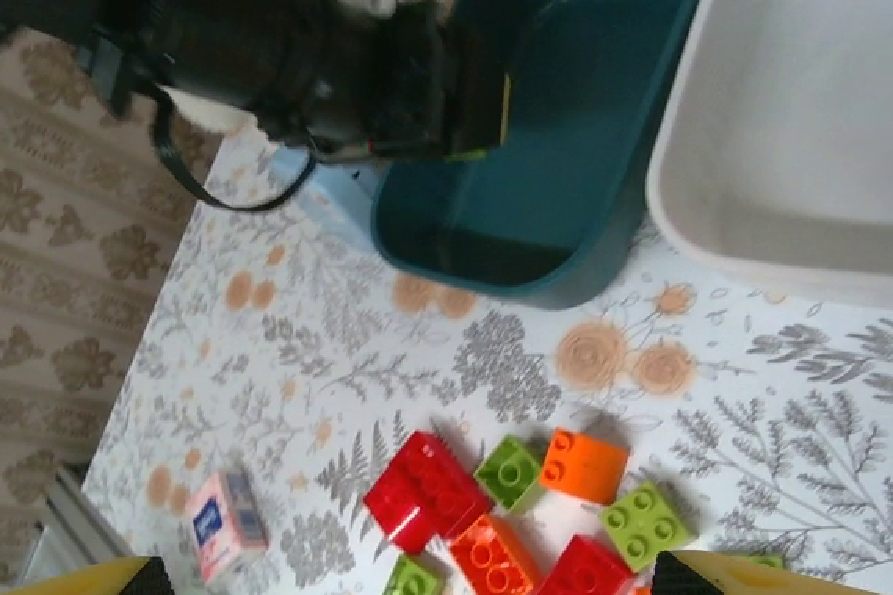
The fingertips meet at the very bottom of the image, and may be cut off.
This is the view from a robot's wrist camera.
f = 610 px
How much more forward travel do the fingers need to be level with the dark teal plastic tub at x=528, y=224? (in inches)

12.7 in

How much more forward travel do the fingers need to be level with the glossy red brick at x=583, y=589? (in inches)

6.0 in

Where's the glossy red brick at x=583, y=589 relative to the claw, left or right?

right

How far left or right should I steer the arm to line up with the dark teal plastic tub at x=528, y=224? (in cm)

right: 8.1 cm

